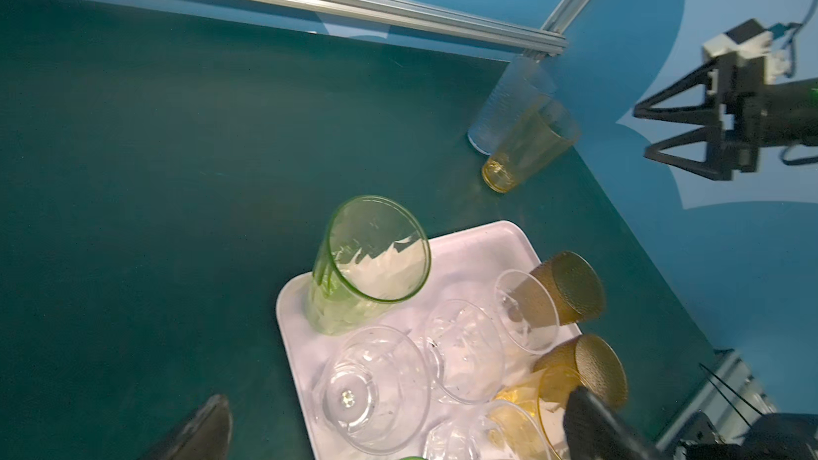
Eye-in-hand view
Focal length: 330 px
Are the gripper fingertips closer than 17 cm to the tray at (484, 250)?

No.

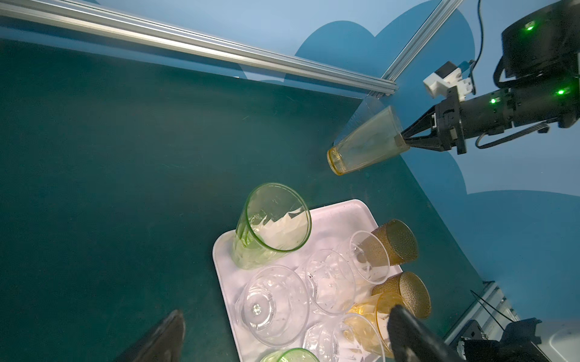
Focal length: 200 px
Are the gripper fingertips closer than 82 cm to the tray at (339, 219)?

Yes.

